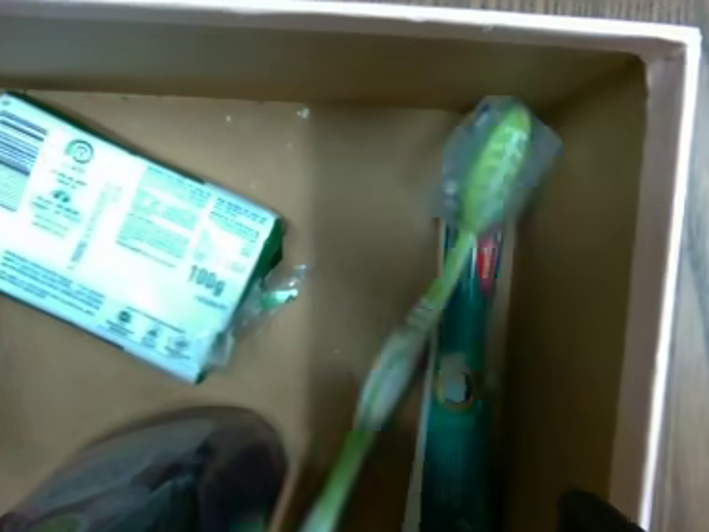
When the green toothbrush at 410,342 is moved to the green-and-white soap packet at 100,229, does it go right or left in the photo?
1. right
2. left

2.

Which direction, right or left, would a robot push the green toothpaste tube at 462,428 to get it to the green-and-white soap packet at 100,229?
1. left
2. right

1.

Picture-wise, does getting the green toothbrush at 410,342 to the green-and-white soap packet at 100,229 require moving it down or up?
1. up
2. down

1.

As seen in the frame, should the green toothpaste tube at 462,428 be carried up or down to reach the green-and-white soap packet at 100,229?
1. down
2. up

2.

